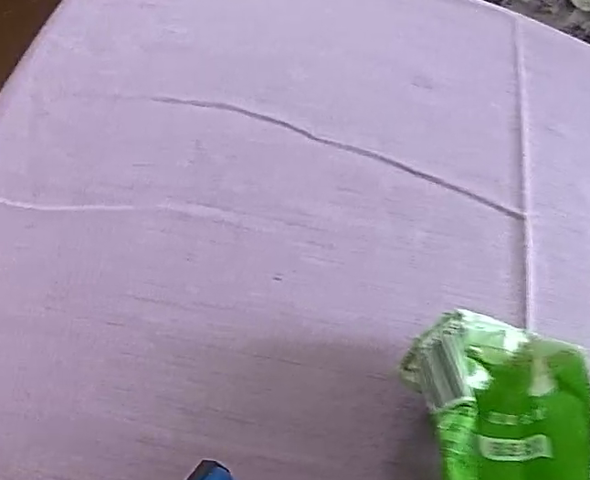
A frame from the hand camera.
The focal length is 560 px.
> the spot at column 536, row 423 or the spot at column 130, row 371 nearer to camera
the spot at column 536, row 423
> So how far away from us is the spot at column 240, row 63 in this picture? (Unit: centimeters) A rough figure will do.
23cm
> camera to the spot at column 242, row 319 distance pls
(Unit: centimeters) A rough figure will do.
18cm
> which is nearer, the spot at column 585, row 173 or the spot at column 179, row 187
the spot at column 179, row 187
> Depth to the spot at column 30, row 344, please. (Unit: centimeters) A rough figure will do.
16cm
